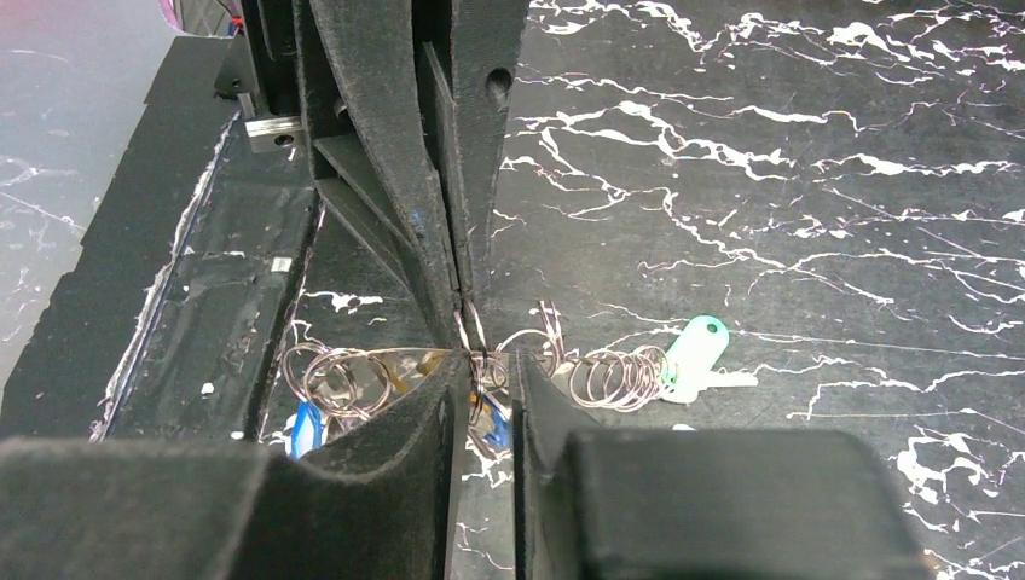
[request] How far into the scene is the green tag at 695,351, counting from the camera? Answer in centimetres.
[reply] Close to 27.3 centimetres.
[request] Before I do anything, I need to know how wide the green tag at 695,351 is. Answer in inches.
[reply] About 0.9 inches, judging by the image.
